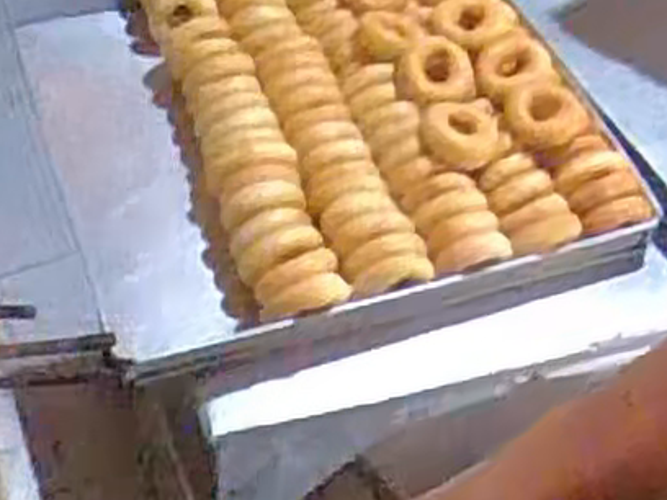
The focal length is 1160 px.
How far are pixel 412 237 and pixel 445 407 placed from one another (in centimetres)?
14.6

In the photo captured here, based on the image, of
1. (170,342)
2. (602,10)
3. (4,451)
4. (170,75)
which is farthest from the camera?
(602,10)

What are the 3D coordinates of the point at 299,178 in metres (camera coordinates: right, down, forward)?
(-0.029, -0.062, 1.007)

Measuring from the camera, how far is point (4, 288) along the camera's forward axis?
0.967 metres

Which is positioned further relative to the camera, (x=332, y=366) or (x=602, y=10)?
(x=602, y=10)

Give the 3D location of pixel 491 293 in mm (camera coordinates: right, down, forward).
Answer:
(136, 37, 1010)

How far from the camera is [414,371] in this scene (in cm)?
98.5

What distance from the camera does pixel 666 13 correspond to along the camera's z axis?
1.371 m

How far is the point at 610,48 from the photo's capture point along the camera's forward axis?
134.8 centimetres

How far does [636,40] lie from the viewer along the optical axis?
4.440 ft

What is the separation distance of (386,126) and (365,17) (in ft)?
0.494

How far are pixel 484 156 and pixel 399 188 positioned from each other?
0.092 meters

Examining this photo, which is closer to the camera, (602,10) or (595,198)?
(595,198)

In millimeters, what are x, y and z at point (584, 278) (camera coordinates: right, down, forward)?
(223, 25, 1041)

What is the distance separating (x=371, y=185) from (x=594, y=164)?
208mm

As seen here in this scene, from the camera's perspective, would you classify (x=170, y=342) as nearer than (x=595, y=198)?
Yes

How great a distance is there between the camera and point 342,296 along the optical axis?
3.092 ft

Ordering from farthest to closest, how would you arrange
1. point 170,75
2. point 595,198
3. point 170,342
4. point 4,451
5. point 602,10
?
point 602,10
point 170,75
point 595,198
point 170,342
point 4,451

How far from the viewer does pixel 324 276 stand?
0.944m

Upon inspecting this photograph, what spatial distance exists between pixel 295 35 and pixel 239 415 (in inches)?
15.60

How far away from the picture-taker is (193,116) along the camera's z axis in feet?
3.514

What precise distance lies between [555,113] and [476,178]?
11.6 cm

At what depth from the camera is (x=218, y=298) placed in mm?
992
